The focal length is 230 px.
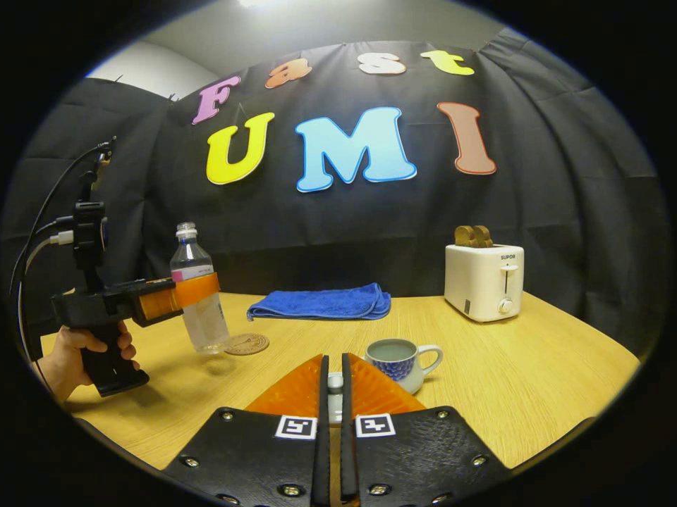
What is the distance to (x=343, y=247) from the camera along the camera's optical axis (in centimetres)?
64.2

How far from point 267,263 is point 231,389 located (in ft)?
1.68

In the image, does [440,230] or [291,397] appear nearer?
[291,397]

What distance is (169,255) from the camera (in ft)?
2.24

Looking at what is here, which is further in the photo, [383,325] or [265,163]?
[265,163]

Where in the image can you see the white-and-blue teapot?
(398, 358)

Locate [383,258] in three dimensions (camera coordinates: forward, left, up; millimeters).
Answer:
(623, -128, -17)

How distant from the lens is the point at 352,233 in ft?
2.07

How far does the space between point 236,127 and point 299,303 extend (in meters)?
0.77

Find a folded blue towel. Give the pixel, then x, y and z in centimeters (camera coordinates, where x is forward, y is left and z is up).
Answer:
(321,303), at (55.9, 4.4, -14.4)

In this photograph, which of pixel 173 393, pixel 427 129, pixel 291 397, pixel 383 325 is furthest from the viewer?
pixel 427 129

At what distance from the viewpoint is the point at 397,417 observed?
6.1 centimetres

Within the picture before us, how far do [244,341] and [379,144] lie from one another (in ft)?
2.20

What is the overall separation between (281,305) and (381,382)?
0.48m

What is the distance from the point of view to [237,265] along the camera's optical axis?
713 mm

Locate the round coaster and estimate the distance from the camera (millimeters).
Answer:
(245, 343), 353 millimeters

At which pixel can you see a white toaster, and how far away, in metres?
[484,280], 0.354 metres

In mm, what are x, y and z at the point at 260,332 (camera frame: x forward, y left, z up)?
(423, 162, -186)

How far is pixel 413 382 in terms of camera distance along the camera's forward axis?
192 millimetres

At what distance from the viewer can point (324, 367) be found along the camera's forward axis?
0.11 meters

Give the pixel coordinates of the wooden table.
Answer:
(536, 394)

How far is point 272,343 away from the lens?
373 millimetres
